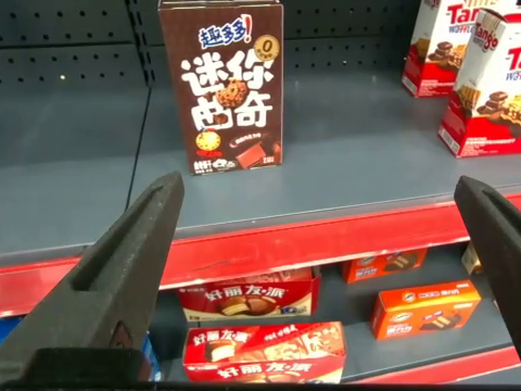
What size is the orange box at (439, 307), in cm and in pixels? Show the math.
True size: about 15.0 cm
Opposite edges: (373, 316), (478, 302)
Size in pixels = sqrt((478 - 373)^2 + (316 - 302)^2) = 106 px
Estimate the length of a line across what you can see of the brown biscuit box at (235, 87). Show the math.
True size: about 7.8 cm
Opposite edges: (174, 87), (281, 87)
Size in pixels = 281 - 174 = 107 px
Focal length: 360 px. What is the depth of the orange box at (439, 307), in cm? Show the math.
Depth = focal length * true size / size in pixels = 360 * 15.0 / 106 = 50.9 cm
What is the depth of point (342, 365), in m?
0.473
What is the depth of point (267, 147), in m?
0.297
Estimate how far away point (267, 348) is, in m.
0.465
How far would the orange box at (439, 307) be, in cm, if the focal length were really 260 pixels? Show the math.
Depth = focal length * true size / size in pixels = 260 * 15.0 / 106 = 36.8 cm
